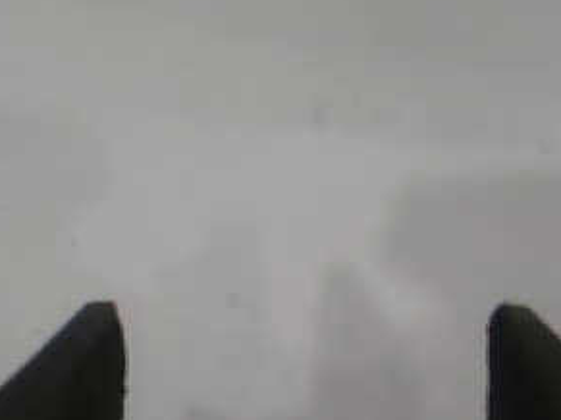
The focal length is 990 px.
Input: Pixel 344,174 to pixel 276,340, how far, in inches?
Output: Roughly 1.7 inches
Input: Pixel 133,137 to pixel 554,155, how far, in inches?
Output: Roughly 4.2 inches
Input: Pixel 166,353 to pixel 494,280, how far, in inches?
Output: Roughly 3.2 inches
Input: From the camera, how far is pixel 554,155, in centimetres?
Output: Roughly 22.5 centimetres
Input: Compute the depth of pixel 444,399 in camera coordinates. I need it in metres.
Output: Roughly 0.225 metres
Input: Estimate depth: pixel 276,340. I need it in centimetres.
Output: Roughly 23.8 centimetres
